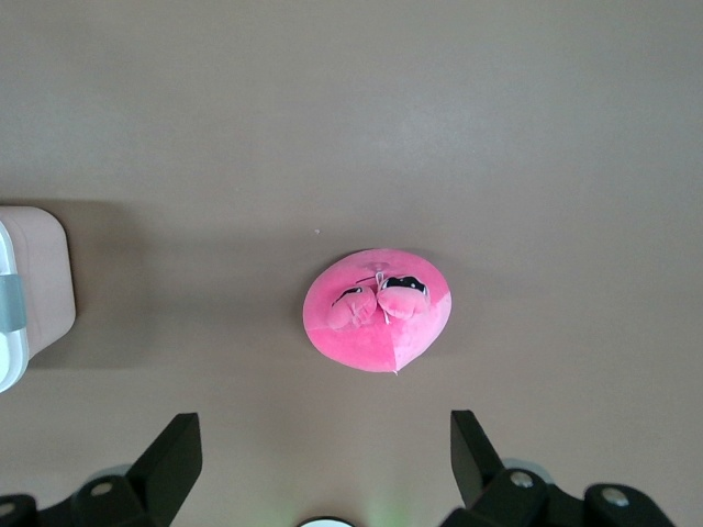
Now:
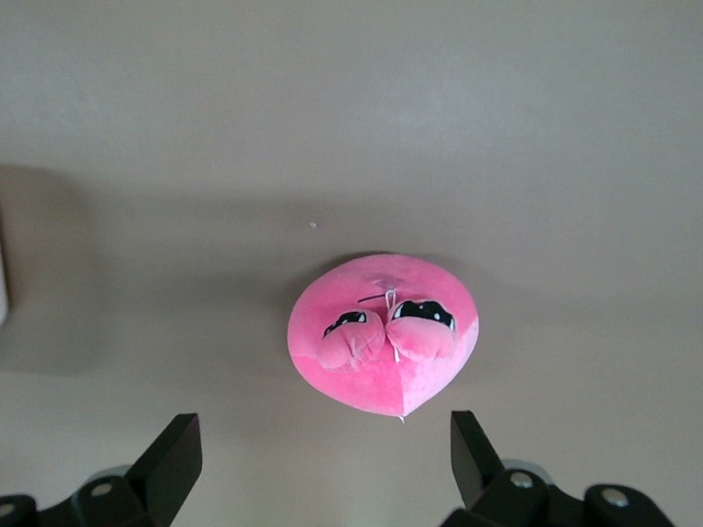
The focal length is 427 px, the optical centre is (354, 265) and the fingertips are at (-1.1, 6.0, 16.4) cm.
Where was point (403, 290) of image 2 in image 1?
[389, 272]
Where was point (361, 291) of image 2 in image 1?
[358, 275]
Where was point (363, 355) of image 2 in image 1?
[361, 314]
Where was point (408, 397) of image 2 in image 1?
[398, 352]
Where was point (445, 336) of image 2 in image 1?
[419, 298]
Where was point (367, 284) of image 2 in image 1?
[362, 270]
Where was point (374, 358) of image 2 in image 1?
[369, 320]
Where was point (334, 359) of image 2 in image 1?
[340, 320]
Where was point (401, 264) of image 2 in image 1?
[387, 254]
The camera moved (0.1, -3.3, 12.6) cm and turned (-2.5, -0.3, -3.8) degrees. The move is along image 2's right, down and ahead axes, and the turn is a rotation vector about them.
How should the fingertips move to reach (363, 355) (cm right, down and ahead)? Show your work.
In image 1: (361, 314)
Lens distortion: small
Corrected for the turn = (361, 314) rotated by (2.5, 0.3, 3.8) degrees = (361, 296)
Disparity in y = 296 - 355 = -59 px
Pixels from centre = 296 - 265 = 31 px
Depth = (focal length * move down - pixels from centre * move ahead) / disparity = (427 * (-3.3) - 31 * 12.6) / (-59) = (-1409.1 - 390.6) / (-59) = -1799.7 / (-59) = 30.5 cm
Right of the camera = (x - centre x) * depth / focal length = (363 - 354) * 30.5 / 427 = 0.6 cm
Down from the camera = (y - centre y) * depth / focal length = (355 - 265) * 30.5 / 427 = 6.4 cm
From the fingertips = (right, down, depth) - fingertips = (0.6, 6.4, 30.5) - (-1.1, 6.0, 16.4) = (1.7, 0.4, 14.1) cm
Between the fingers? no
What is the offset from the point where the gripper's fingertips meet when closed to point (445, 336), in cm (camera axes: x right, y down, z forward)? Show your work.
In image 1: (419, 298)
Lens distortion: small
Corrected for the turn = (419, 298) rotated by (2.5, 0.3, 3.8) degrees = (419, 284)
Disparity in y = 284 - 336 = -52 px
Pixels from centre = 284 - 265 = 19 px
Depth = (focal length * move down - pixels from centre * move ahead) / disparity = (427 * (-3.3) - 19 * 12.6) / (-52) = (-1409.1 - 239.4) / (-52) = -1648.5 / (-52) = 31.7 cm
Right of the camera = (x - centre x) * depth / focal length = (445 - 354) * 31.7 / 427 = 6.8 cm
Down from the camera = (y - centre y) * depth / focal length = (336 - 265) * 31.7 / 427 = 5.3 cm
From the fingertips = (right, down, depth) - fingertips = (6.8, 5.3, 31.7) - (-1.1, 6.0, 16.4) = (7.9, -0.7, 15.3) cm
Between the fingers? no
